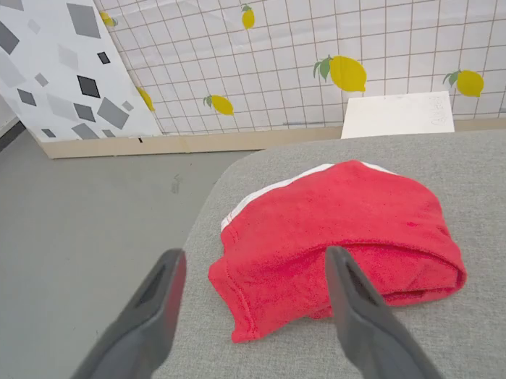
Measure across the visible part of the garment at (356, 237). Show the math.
True size ≈ 17.2 cm
Edge pixels: (209, 270), (443, 218)
Size in pixels = sqrt((443 - 209)^2 + (270 - 218)^2) = 240 px
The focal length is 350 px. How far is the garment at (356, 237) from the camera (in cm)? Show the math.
Depth = focal length * true size / size in pixels = 350 * 17.2 / 240 = 25.1 cm
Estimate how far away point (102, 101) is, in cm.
107.4
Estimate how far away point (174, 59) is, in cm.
90.2
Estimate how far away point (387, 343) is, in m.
0.072
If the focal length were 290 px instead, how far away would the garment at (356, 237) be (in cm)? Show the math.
Depth = focal length * true size / size in pixels = 290 * 17.2 / 240 = 20.8 cm
